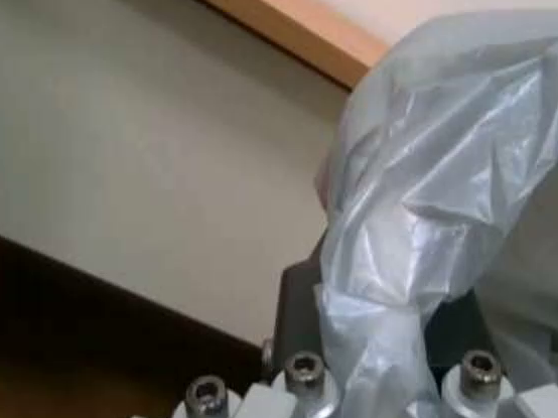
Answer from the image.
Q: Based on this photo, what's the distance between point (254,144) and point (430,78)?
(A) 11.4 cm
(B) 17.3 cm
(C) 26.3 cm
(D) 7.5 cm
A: (B) 17.3 cm
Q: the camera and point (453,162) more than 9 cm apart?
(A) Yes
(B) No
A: (A) Yes
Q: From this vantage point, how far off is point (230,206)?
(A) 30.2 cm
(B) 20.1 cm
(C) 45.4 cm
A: (A) 30.2 cm
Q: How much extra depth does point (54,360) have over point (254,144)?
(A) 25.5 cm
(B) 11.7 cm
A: (A) 25.5 cm
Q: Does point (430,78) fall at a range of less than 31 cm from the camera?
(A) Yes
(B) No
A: (A) Yes
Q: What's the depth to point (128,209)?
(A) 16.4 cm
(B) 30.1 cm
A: (B) 30.1 cm
